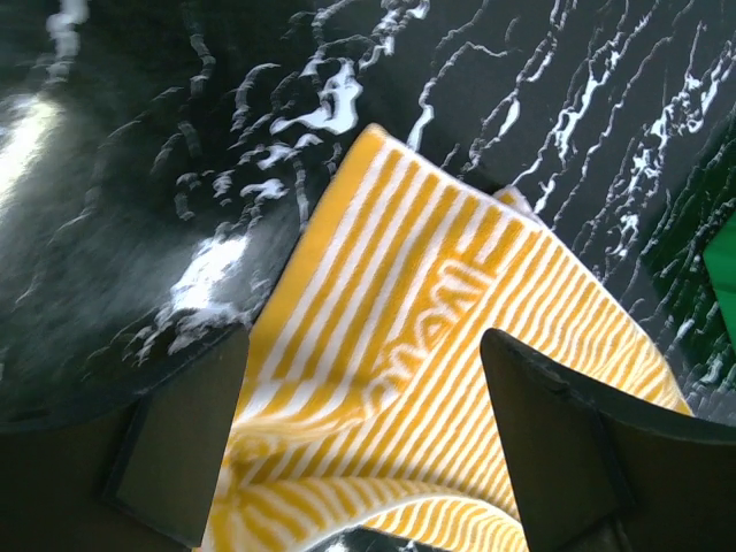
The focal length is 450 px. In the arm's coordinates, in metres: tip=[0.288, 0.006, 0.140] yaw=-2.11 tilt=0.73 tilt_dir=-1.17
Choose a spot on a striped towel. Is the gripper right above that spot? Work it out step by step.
Striped towel: pixel (334, 368)
Spot straight below the gripper: (260, 252)
Error right in the picture ≈ 0.036 m
Error up in the picture ≈ -0.074 m
Picture right, in the arm's axes = (cos(yaw), sin(yaw)) = (cos(-2.11), sin(-2.11)) = (-0.513, -0.858)
Picture up, in the arm's axes = (-sin(yaw), cos(yaw)) = (0.858, -0.513)
Move = error right × picture right + error up × picture up = 0.036 × (-0.513, -0.858) + (-0.074) × (0.858, -0.513) = (-0.082, 0.007) m
Goal = tip + move = (0.288, 0.006) + (-0.082, 0.007) = (0.206, 0.013) m
Length of the move = √((-0.082)² + 0.007²) = 0.082 m
Lined up (within 0.02 m)? 0.082 ≥ 0.02, so no
